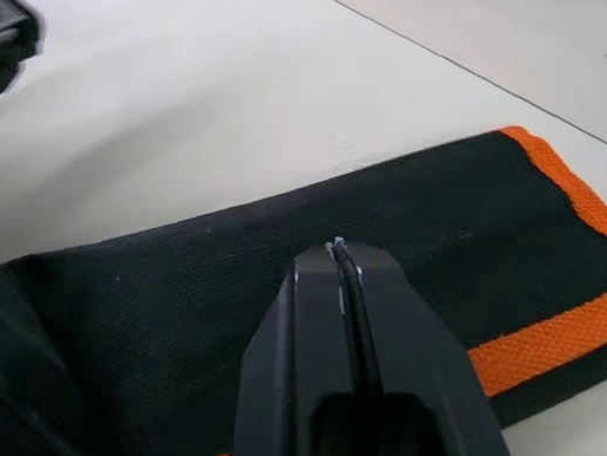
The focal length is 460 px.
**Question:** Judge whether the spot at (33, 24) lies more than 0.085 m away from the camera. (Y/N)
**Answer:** Y.

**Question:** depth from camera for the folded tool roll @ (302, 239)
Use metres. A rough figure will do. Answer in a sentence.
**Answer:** Relative to the camera, the folded tool roll @ (302, 239) sits at a depth of 0.11 m.

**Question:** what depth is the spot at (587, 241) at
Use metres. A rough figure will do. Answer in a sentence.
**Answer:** The spot at (587, 241) lies at roughly 0.12 m from the camera.

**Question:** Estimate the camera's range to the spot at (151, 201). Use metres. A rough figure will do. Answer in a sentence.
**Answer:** Looking through the camera, the spot at (151, 201) is about 0.13 m away.

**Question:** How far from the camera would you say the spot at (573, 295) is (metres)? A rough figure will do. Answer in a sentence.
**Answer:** The spot at (573, 295) has a depth from the camera of 0.11 m.

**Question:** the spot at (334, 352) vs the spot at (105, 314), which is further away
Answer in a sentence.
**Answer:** Comparing the spot at (105, 314) and the spot at (334, 352), the more distant object is the spot at (105, 314).

